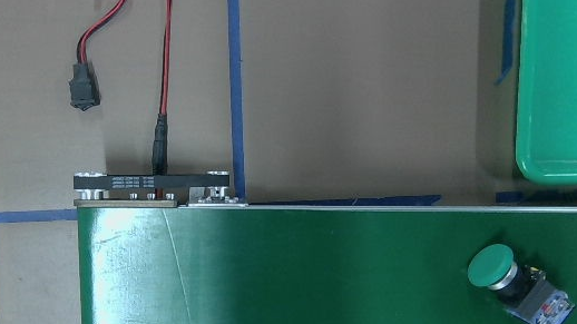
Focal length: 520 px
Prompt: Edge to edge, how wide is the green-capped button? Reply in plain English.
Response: Around 2.6 cm across.

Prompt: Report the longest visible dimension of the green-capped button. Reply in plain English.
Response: I make the green-capped button about 3.9 cm.

